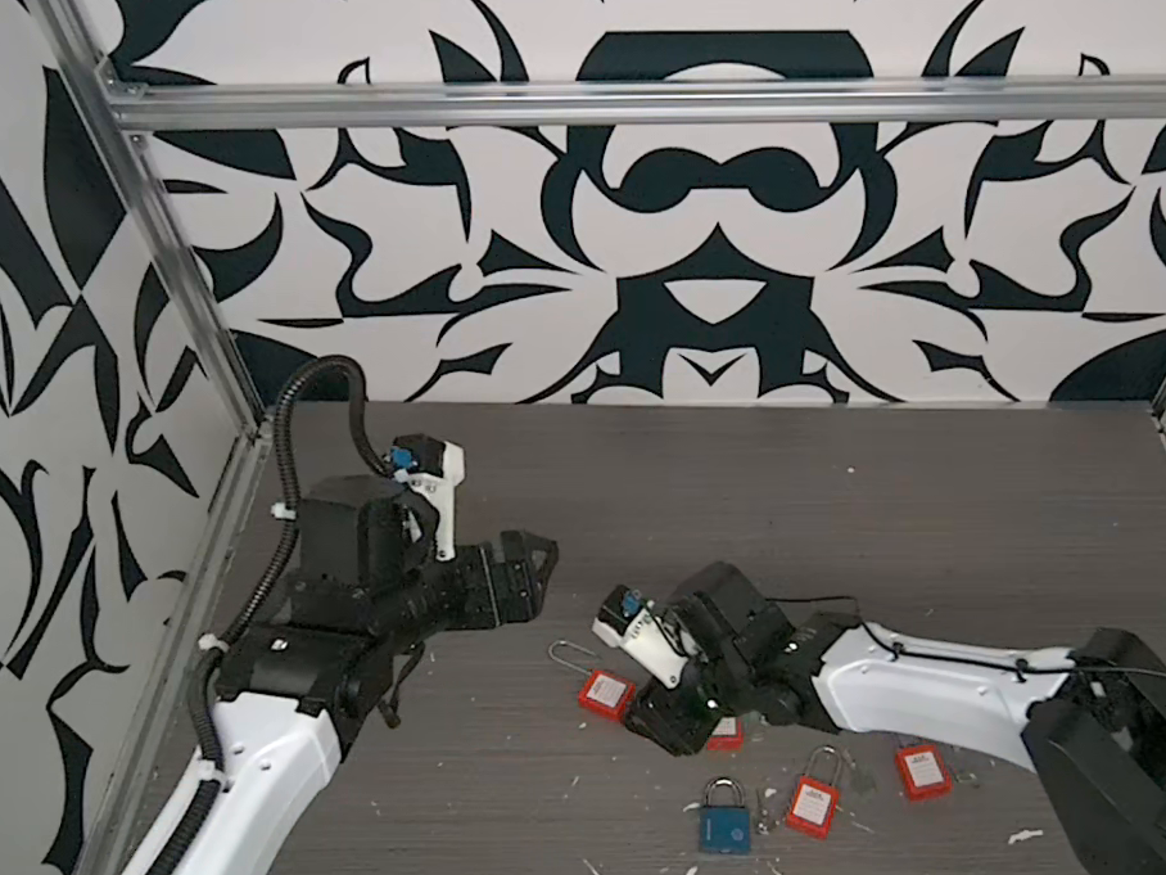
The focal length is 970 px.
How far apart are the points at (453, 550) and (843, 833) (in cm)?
45.6
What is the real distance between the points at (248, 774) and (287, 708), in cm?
4.2
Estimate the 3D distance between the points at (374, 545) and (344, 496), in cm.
3.5
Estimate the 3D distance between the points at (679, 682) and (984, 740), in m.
0.31
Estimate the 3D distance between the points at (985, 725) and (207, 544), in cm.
96.7
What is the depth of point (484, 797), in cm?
91.6
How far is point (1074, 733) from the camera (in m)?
0.51
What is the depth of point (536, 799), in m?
0.92
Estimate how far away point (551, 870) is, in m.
0.88
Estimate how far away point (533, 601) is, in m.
0.72
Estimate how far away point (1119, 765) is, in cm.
51.1
